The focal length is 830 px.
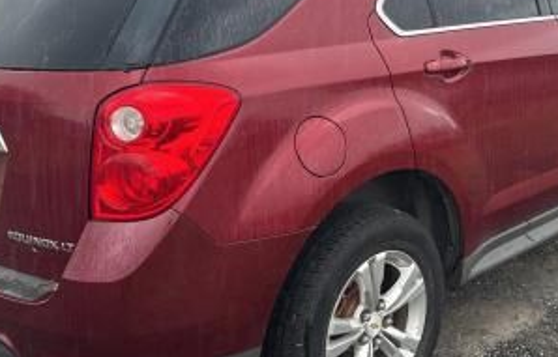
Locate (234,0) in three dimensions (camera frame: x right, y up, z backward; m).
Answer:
(-0.12, 0.48, -2.24)

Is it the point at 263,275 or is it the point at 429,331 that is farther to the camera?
the point at 429,331

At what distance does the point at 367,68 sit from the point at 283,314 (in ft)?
2.45

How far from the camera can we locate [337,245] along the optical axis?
2368 millimetres

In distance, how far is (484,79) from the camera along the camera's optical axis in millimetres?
2760

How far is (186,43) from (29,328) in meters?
0.83

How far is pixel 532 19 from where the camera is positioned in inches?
120

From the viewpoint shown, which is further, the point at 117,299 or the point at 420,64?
the point at 420,64

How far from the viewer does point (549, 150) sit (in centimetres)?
312

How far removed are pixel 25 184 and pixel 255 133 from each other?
605 mm

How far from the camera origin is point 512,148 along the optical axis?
291 cm

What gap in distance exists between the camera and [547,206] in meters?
3.23

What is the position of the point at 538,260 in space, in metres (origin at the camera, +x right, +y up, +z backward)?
(1.21, -0.39, -3.82)

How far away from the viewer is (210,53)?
7.08 feet

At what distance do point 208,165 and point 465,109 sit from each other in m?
1.00

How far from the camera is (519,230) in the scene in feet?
10.3

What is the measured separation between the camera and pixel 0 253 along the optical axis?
2.36 meters

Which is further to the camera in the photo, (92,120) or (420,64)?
(420,64)

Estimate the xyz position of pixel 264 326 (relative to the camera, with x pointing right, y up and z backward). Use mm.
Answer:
(-35, -400, -2316)

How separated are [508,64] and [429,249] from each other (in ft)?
2.42

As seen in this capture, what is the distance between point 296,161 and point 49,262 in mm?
680
